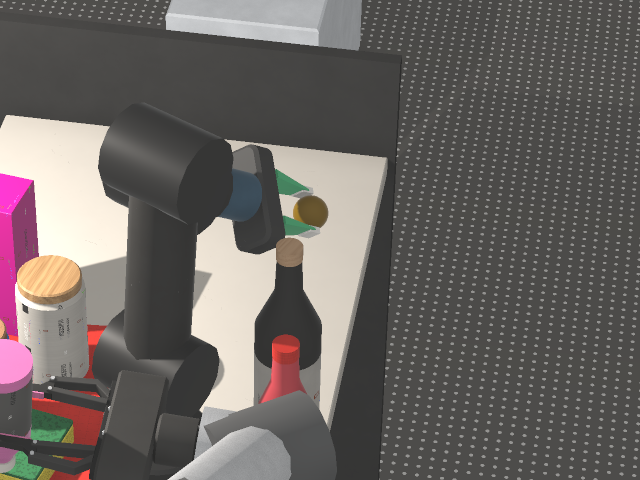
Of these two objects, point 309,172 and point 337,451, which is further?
point 337,451

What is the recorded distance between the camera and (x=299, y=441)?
2475 mm

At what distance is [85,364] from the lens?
288.0 centimetres

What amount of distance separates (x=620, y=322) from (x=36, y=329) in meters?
1.659

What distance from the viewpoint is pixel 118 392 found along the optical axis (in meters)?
2.530

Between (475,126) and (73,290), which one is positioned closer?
(73,290)

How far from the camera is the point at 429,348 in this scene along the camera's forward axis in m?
4.164

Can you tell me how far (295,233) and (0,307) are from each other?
1.242 ft

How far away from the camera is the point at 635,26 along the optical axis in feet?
16.233

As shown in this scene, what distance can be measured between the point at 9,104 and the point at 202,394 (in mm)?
743

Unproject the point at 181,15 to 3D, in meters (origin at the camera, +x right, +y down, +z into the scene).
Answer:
(-0.240, -0.389, 4.157)

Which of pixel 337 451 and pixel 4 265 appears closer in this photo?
pixel 4 265

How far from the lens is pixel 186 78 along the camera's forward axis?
3217 mm

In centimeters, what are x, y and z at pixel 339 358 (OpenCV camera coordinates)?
(2.4, 14.5, 293.3)

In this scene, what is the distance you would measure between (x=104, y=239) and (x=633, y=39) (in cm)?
207.2

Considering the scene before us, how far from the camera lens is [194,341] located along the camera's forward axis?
2.672 metres

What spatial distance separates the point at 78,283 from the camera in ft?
9.191
